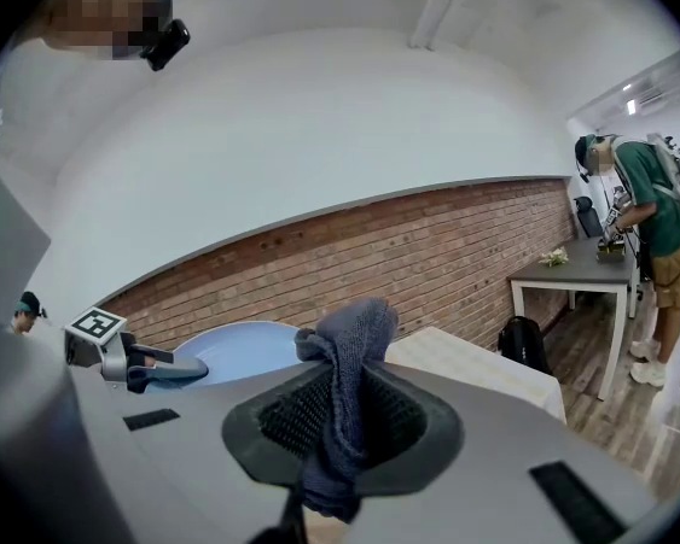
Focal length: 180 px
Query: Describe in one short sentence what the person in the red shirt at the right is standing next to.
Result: The person at the right is wearing a green shirt, not red, and is standing next to a grey-topped table with white legs.
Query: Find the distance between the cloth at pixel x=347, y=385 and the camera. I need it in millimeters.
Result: 94
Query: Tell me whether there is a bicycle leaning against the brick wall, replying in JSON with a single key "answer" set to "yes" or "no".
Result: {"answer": "no"}
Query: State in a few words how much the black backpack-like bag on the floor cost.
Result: Can't tell from the photo.
